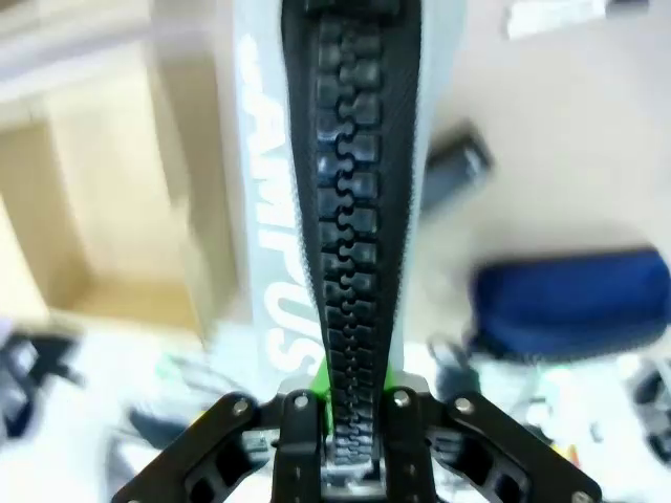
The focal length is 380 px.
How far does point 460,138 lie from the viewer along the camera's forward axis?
9.86 inches

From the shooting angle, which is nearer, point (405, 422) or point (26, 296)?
point (405, 422)

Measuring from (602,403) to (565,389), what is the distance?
0.074m

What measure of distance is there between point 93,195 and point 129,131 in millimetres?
85

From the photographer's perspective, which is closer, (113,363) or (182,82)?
(182,82)

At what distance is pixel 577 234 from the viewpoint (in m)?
0.291

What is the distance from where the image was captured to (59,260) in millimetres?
308

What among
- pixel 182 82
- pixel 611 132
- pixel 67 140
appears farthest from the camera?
pixel 67 140

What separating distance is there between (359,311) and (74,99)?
1.082 ft

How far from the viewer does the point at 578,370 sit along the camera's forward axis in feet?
1.738

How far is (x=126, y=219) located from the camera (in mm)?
328

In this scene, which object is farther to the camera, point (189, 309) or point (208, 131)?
point (189, 309)

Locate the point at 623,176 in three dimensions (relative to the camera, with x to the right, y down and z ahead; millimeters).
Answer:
(245, -70, 255)

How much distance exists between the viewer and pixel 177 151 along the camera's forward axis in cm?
21.4

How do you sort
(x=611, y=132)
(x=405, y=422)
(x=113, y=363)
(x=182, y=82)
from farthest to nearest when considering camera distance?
(x=113, y=363)
(x=611, y=132)
(x=182, y=82)
(x=405, y=422)

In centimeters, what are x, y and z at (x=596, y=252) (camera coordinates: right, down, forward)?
(24.2, -0.7, 29.8)

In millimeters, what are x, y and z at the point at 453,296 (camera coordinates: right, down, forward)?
(109, 34, 341)

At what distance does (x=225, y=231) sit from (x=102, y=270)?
182mm

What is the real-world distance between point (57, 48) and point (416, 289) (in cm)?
40.0

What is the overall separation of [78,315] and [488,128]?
1.283ft

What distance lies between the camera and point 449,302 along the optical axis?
346mm

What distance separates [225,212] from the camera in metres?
0.302

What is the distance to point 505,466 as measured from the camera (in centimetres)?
8.0
